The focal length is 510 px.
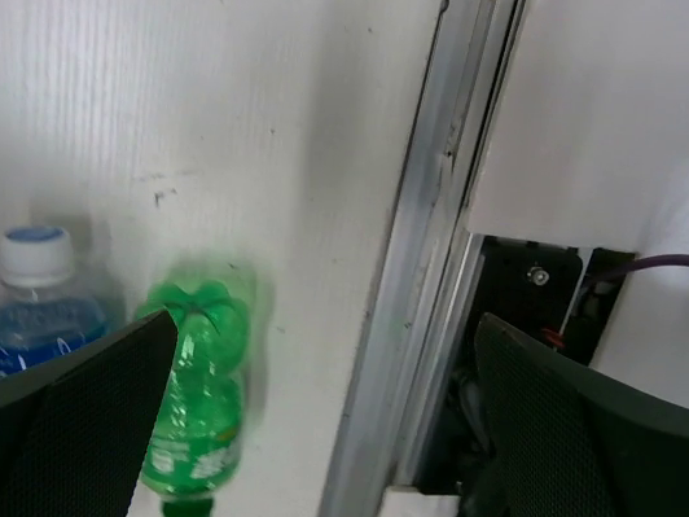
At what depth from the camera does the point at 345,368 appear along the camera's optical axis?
332 millimetres

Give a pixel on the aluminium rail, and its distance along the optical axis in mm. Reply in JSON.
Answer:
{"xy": [416, 272], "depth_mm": 315}

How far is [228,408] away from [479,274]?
17.2 centimetres

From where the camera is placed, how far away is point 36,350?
0.779ft

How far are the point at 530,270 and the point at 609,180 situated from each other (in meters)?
0.07

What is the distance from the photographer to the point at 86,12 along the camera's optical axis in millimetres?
241

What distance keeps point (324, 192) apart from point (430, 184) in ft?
0.20

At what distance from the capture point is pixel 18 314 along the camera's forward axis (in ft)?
0.80

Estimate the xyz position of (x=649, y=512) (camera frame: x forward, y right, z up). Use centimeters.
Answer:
(6.4, 3.9, -3.2)

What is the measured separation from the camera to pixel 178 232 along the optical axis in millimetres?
284

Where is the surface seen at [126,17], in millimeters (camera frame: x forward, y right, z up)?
(244, -105, 116)

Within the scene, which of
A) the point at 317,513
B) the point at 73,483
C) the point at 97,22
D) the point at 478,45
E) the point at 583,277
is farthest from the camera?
the point at 317,513

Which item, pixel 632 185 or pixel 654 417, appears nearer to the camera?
pixel 654 417

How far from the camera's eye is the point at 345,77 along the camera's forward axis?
26.9 cm

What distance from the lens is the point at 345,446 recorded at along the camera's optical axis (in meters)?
0.35

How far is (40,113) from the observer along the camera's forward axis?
253 mm

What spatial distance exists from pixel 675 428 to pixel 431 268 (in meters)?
0.25

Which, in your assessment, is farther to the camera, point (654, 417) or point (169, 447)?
point (169, 447)
